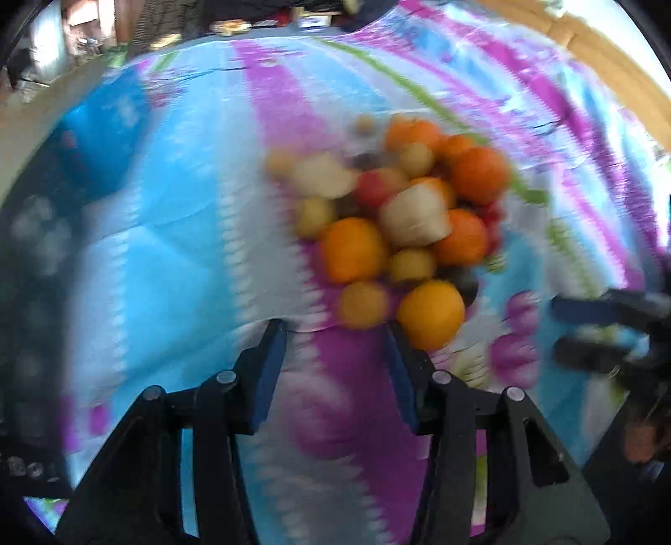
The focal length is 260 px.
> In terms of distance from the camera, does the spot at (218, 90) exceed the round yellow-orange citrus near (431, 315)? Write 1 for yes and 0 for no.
1
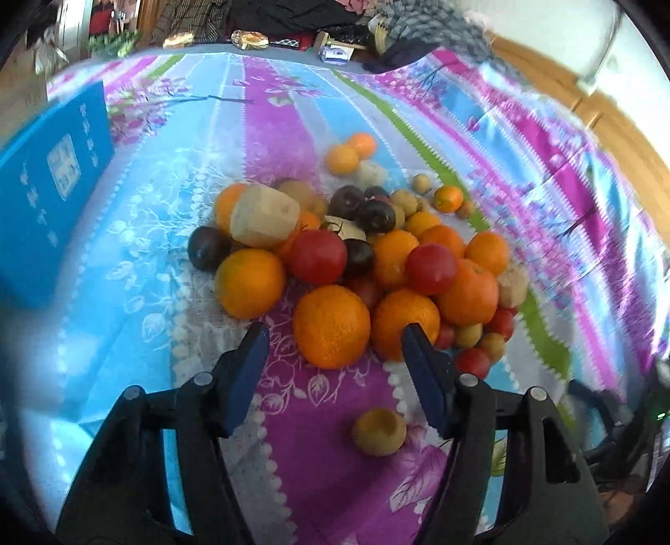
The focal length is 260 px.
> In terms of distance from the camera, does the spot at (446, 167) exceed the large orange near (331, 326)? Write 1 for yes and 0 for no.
1
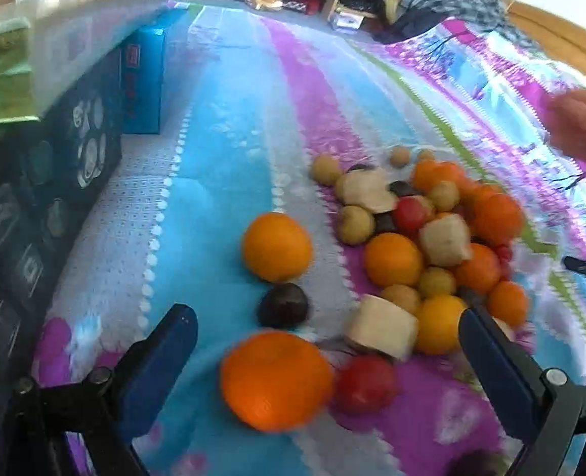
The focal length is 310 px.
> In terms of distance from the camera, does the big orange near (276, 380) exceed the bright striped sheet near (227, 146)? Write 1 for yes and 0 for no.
0
